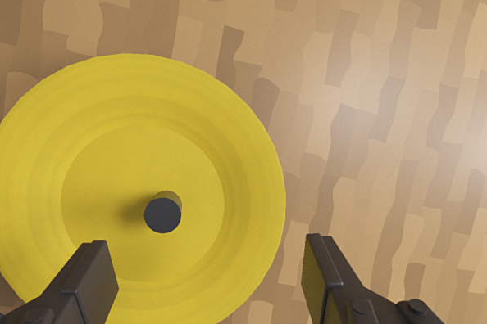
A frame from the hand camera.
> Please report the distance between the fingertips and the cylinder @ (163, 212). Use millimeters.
roughly 81 mm
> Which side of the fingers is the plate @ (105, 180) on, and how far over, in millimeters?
80 mm left
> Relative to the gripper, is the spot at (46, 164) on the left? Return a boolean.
true
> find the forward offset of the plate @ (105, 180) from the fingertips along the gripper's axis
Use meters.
roughly 0.108 m
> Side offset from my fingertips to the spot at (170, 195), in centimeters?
3.0 cm left
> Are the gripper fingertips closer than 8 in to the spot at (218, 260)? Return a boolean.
true
